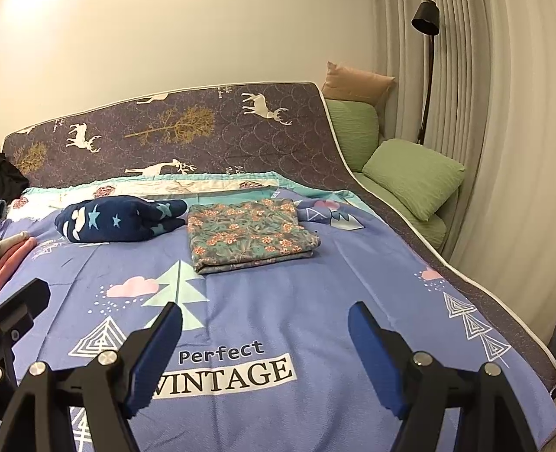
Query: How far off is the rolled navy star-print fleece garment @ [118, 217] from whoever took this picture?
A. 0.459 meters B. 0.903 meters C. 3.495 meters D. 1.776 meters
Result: A
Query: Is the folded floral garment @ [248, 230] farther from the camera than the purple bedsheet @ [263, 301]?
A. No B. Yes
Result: B
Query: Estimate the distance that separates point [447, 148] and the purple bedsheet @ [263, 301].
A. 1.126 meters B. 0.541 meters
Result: A
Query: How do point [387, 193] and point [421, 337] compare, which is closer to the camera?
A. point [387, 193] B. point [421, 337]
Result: B
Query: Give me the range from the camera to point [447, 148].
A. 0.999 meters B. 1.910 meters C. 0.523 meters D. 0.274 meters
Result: A
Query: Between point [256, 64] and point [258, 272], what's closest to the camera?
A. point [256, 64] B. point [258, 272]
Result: B
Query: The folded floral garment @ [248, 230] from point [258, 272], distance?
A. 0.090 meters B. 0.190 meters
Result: A
